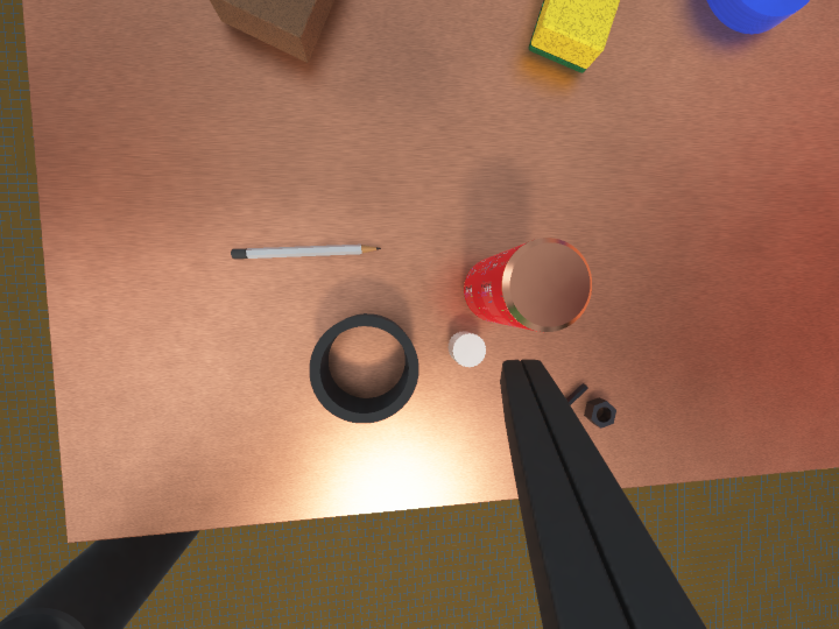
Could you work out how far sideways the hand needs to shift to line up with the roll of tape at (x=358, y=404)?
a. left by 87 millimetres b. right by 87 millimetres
a
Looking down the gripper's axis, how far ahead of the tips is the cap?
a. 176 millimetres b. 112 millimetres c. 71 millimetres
a
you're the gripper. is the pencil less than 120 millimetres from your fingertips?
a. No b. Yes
a
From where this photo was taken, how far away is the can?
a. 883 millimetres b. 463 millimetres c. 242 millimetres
c
